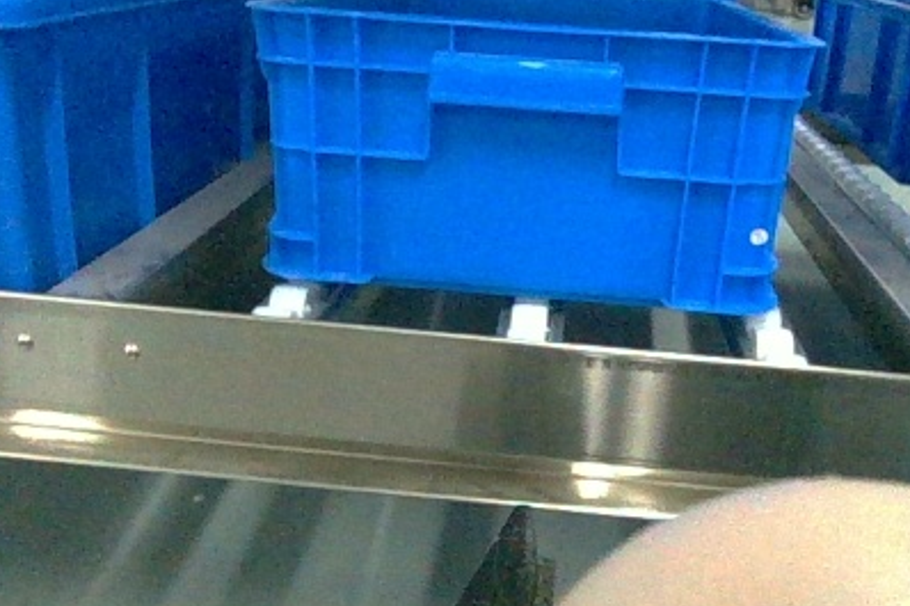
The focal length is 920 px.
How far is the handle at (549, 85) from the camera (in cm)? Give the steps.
True size ~ 10.4 cm
Edge pixels: (430, 77), (622, 91)
Size in pixels = sqrt((622 - 430)**2 + (91 - 77)**2) = 193 px
Depth = focal length * true size / size in pixels = 920 * 10.4 / 193 = 49.6 cm
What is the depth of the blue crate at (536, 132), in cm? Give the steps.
True size ~ 29.4 cm
Edge pixels: (274, 113), (787, 152)
Size in pixels = sqrt((787 - 274)**2 + (152 - 113)**2) = 514 px
Depth = focal length * true size / size in pixels = 920 * 29.4 / 514 = 52.6 cm
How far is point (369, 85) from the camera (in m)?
0.517
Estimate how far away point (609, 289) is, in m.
0.560
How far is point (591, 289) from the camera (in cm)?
56.0
